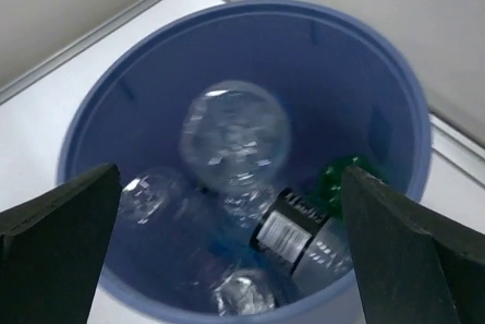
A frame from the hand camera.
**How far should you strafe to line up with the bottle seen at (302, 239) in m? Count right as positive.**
+0.047

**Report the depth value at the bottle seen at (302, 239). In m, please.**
0.310

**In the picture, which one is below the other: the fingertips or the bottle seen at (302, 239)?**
the bottle seen at (302, 239)

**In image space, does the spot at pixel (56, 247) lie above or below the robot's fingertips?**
below

